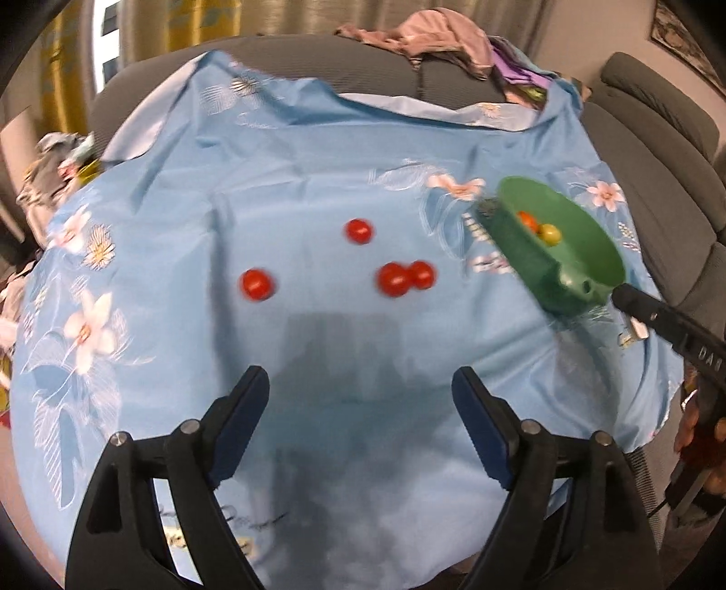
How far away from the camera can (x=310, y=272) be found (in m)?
0.260

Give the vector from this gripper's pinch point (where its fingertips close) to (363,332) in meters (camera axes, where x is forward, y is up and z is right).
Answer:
(0.100, 0.005, 0.000)

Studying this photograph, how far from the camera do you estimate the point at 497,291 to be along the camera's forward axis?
25.2 cm

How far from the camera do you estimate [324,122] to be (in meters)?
0.490

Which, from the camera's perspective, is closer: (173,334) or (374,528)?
(374,528)

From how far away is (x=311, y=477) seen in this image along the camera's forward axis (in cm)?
14.0

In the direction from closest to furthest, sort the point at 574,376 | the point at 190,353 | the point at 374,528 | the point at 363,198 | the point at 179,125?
1. the point at 374,528
2. the point at 190,353
3. the point at 574,376
4. the point at 363,198
5. the point at 179,125

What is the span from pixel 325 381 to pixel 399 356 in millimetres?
63

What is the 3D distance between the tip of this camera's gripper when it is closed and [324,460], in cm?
7.4

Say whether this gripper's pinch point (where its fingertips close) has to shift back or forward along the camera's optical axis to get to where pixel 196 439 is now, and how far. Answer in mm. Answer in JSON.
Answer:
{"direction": "back", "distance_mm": 70}

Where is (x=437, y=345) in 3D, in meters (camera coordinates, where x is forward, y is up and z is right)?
(0.231, -0.042, 0.063)

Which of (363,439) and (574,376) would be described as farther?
(574,376)

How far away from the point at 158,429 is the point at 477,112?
0.784 metres

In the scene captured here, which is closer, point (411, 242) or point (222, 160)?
point (411, 242)

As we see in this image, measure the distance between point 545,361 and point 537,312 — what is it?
48mm

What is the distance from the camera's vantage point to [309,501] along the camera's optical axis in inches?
5.17

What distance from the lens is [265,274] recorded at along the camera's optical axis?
226 millimetres

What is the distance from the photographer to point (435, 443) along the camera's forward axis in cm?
16.4

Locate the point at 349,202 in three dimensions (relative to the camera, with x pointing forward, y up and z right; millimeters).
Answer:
(321, 113, -18)

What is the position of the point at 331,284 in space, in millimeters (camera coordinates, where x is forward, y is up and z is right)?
(255, 11, -30)

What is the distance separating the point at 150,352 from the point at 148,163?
333 mm

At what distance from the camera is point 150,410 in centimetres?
15.4

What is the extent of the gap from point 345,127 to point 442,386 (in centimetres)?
50.7

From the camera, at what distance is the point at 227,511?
117mm

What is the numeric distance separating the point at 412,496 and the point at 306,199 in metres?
0.311

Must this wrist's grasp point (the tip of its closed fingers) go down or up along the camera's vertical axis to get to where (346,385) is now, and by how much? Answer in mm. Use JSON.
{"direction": "down", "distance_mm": 31}

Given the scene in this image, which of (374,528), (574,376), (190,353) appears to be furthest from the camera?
(574,376)
